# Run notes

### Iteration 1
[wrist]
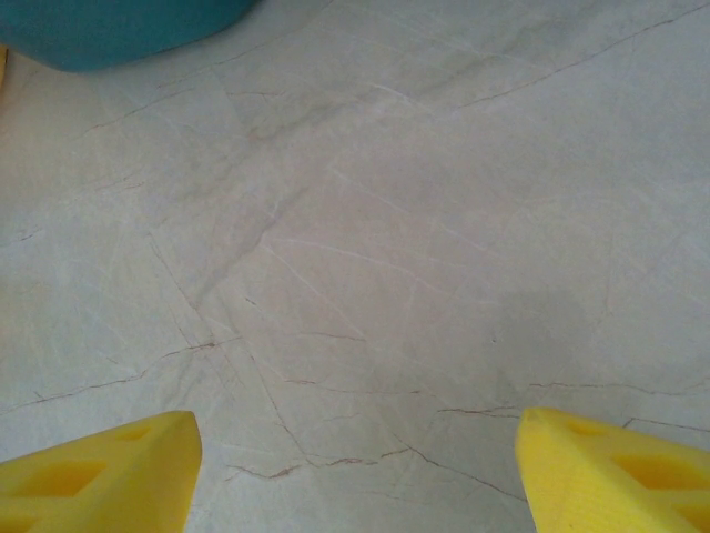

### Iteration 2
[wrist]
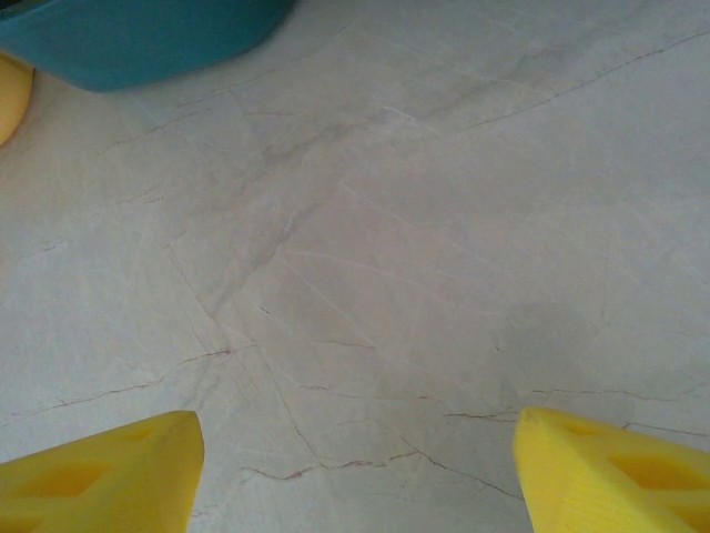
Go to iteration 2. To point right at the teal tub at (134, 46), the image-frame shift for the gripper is up.
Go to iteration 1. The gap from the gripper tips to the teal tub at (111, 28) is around 6.8in.
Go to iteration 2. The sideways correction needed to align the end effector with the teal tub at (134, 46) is 3.4in left.
